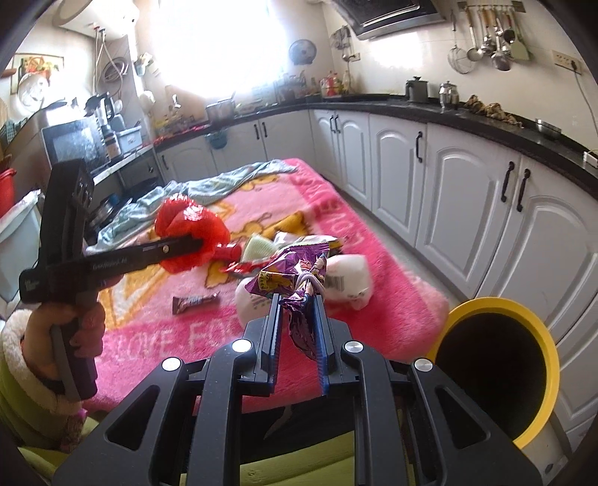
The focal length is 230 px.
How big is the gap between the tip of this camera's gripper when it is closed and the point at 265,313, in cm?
13.5

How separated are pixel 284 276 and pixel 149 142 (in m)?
1.919

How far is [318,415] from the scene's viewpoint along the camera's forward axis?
21.7 centimetres

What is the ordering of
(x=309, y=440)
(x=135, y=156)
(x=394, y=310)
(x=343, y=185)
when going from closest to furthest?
(x=309, y=440), (x=394, y=310), (x=135, y=156), (x=343, y=185)

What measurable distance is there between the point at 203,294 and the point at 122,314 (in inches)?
7.23

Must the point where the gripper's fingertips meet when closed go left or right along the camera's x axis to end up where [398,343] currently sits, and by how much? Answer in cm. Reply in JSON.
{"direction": "right", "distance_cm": 11.5}

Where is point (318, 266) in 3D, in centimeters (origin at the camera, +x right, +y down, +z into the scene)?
(1.4, 1.3, 14.7)

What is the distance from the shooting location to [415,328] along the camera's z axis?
236 mm

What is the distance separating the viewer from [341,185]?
163.7cm

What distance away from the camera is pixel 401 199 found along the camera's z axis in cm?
100.3

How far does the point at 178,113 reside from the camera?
5.335 ft

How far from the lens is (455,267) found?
2.491 ft

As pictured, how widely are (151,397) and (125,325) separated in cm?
36.8

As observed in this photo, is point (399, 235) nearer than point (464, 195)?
No

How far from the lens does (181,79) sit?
1526 mm

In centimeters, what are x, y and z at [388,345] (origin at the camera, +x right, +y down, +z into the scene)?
(10.4, 11.3, 22.8)

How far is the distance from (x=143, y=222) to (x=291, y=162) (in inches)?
22.08

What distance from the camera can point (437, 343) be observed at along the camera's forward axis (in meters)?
0.258

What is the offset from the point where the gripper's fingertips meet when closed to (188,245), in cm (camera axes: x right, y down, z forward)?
(-9.5, -3.7, 5.3)

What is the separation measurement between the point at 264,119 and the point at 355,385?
186.5 cm

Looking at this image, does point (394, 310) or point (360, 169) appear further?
point (360, 169)

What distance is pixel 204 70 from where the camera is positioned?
5.117 feet

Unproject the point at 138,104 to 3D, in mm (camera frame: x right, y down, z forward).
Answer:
(-1343, -1187, 1305)

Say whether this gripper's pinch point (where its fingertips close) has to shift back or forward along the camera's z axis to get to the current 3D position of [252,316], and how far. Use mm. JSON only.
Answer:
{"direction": "forward", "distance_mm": 122}

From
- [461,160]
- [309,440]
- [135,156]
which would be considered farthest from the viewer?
[135,156]

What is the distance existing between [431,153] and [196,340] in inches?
35.54

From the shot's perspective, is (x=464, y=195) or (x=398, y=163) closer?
(x=464, y=195)
